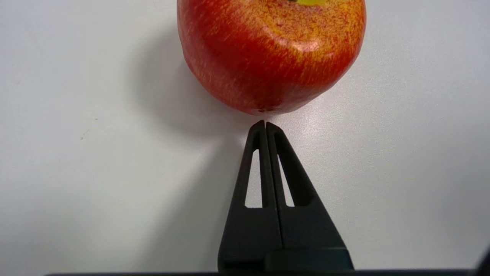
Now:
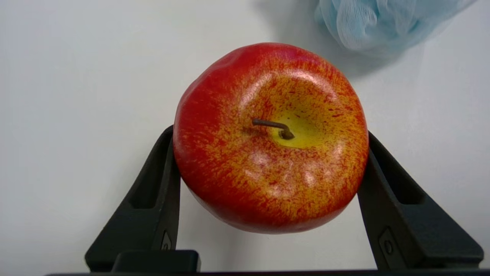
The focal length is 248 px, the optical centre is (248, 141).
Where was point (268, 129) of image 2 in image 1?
moved
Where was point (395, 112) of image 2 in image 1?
[402, 13]
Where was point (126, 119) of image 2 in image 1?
out of view
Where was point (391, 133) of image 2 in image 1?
[395, 35]
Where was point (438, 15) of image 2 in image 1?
out of view
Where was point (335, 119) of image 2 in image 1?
moved
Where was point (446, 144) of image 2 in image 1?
[454, 56]
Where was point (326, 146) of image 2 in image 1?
moved
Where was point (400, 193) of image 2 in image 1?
on the gripper
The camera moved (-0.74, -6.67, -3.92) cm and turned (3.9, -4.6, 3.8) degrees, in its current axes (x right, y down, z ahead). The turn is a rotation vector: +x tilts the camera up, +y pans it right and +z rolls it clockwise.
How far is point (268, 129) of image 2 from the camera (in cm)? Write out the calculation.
Match in image 1: it moved, so can't triangulate
Depth: about 8.5 cm
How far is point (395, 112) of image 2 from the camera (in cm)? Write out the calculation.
Match in image 1: (402, 13)
Lens distortion: small
Without the rotation = (402, 13) rotated by (-3.9, 4.6, -3.8) degrees = (416, 17)
Shift in y = 17 - 112 = -95 px
Pixels from centre = 17 - 141 = -124 px
Depth = (focal length * move down - pixels from centre * move ahead) / shift = (248 * (-6.67) - (-124) * (-3.92)) / (-95) = (-1654.16 - 486.08) / (-95) = -2140.24 / (-95) = 22.5 cm
